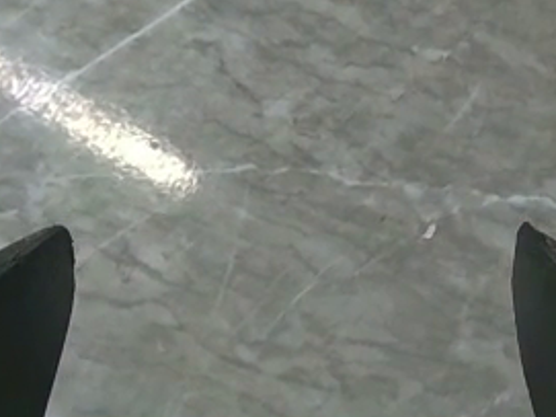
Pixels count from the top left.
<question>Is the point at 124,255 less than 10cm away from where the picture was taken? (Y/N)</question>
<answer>N</answer>
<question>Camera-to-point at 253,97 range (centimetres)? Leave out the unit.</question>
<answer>36.9</answer>
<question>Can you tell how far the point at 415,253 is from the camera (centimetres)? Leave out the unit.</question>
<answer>35.6</answer>
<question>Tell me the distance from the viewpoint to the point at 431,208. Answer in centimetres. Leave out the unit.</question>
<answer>35.9</answer>
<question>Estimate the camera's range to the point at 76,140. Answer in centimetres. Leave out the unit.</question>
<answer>36.6</answer>
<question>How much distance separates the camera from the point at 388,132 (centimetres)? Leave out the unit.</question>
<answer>36.6</answer>
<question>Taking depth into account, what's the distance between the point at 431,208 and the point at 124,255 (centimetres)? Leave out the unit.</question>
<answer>13.7</answer>
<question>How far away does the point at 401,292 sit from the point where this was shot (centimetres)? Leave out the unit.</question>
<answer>35.3</answer>
